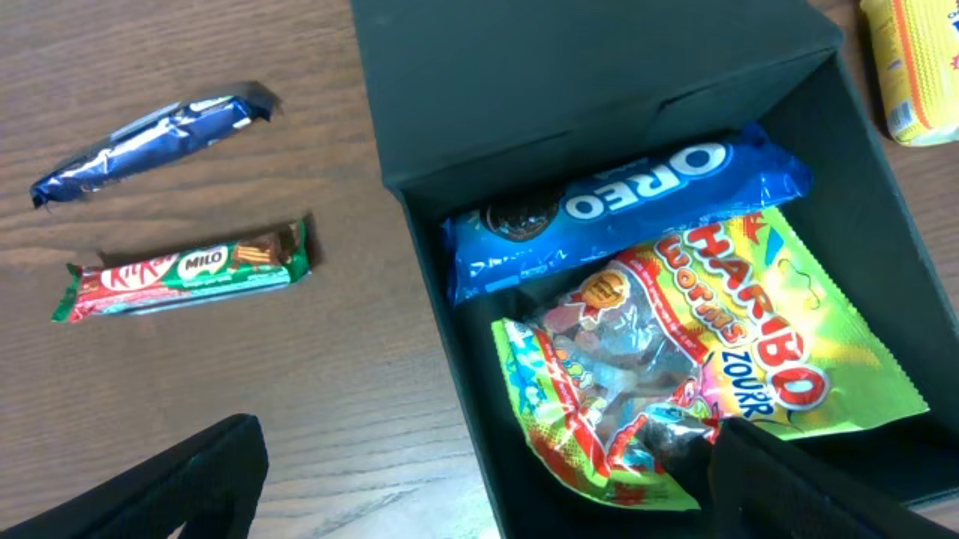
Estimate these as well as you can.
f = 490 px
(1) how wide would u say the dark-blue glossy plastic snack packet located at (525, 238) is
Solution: 0.037 m
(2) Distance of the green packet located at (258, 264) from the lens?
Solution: 0.259 m
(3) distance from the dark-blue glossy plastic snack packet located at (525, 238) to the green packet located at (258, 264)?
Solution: 0.143 m
